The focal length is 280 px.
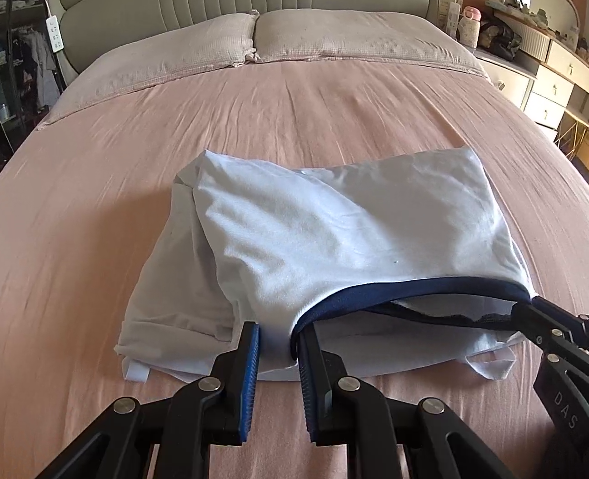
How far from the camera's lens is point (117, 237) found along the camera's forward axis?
26.8 cm

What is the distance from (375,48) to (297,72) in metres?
0.242

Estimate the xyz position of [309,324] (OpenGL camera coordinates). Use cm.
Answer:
(0.6, -3.6, -11.4)

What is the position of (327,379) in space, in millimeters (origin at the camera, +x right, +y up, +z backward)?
(11, -44, -80)

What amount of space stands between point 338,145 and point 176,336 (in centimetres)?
29.4

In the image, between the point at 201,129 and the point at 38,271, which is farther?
the point at 201,129

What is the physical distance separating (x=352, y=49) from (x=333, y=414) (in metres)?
0.741

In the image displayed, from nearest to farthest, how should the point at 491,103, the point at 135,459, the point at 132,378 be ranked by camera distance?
the point at 135,459 → the point at 132,378 → the point at 491,103

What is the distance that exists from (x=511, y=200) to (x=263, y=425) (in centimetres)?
37.7

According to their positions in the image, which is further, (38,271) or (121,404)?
(38,271)

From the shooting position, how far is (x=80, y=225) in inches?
11.27

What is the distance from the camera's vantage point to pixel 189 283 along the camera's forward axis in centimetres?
20.6

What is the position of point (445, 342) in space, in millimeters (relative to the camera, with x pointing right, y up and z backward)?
(114, -75, -178)

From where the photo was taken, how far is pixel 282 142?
0.357 metres

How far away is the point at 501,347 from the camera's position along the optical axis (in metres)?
0.170

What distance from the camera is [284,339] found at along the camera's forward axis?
11.7 cm

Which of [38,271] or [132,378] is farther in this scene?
[38,271]

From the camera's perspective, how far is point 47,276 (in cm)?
24.1

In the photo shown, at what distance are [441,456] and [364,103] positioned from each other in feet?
1.575

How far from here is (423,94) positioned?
454 mm

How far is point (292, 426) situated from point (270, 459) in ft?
0.097

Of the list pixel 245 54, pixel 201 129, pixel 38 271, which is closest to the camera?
pixel 38 271

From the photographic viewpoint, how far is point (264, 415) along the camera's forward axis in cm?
16.6
